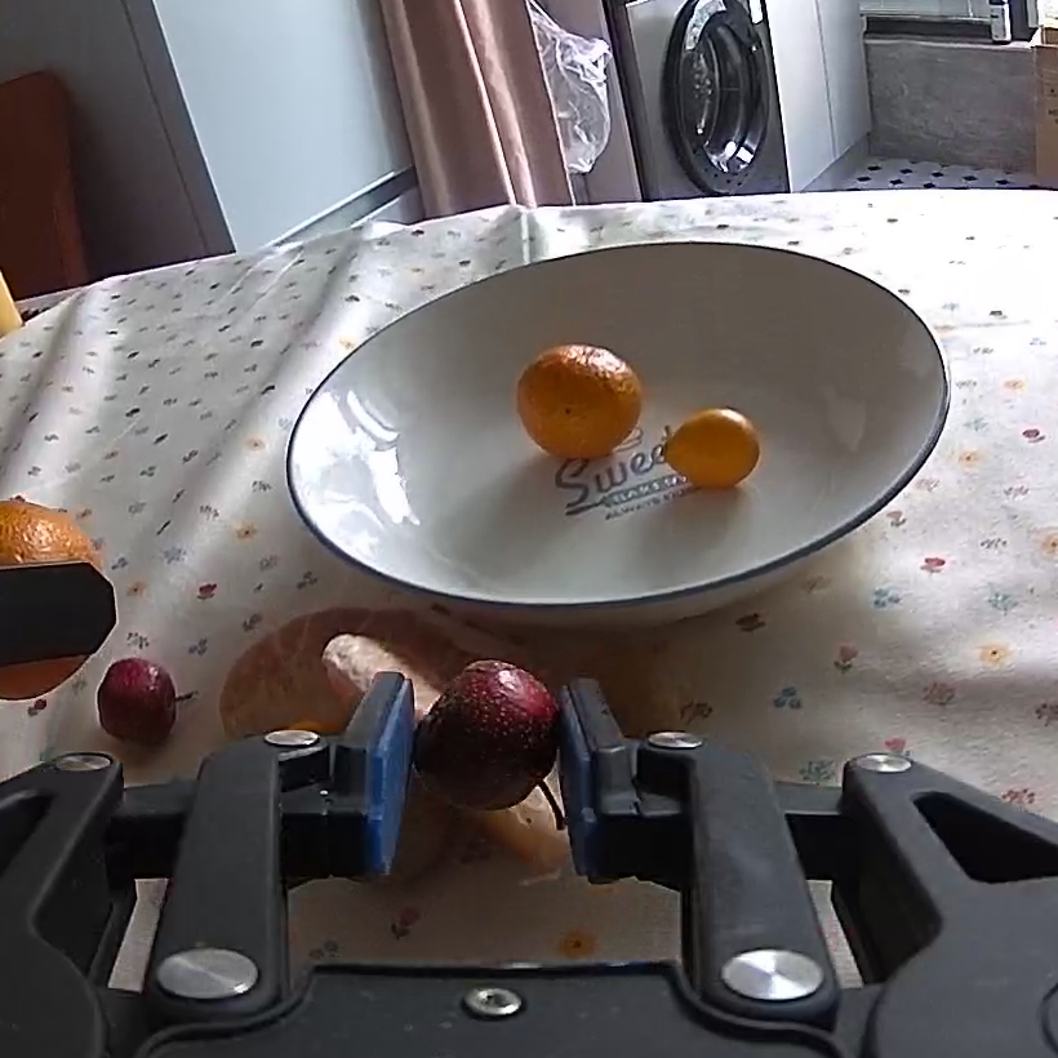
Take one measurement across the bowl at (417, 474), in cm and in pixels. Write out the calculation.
Physical size ≈ 19.3 cm
Edges: (289, 478), (947, 395)
Size in pixels = √((947 - 289)² + (478 - 395)²) = 663 px
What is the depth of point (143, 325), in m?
0.55
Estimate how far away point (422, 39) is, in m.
1.20
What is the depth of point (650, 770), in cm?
9.8
